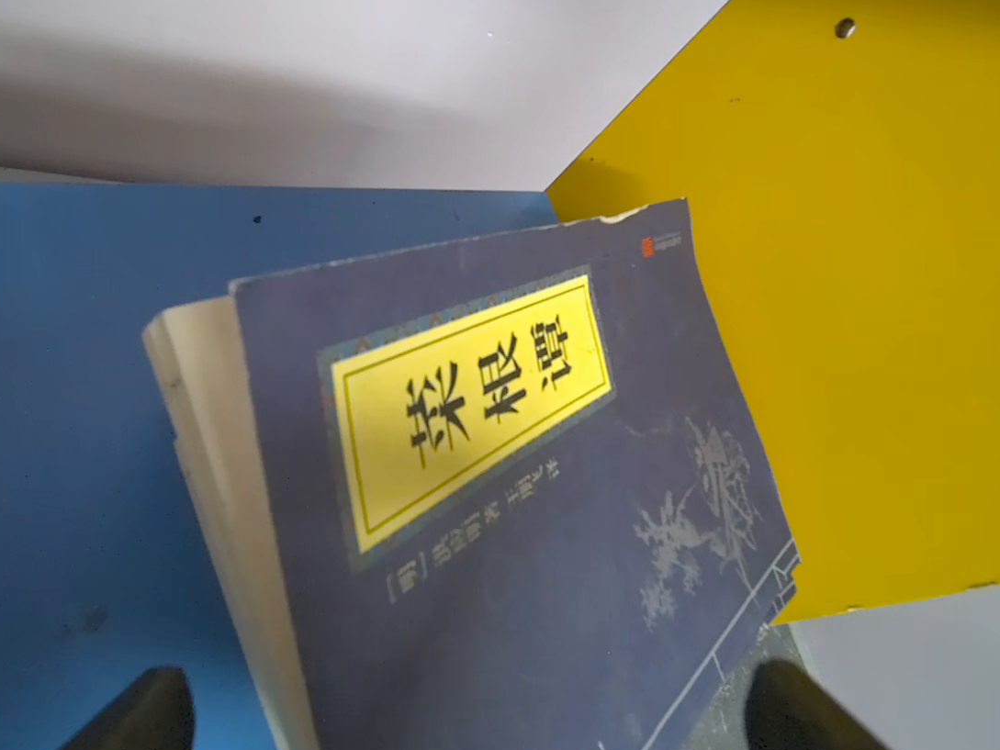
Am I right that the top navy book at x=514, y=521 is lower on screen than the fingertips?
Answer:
No.
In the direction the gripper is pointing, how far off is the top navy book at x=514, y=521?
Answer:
3.6 centimetres.
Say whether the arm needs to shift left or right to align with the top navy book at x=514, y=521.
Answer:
Right.
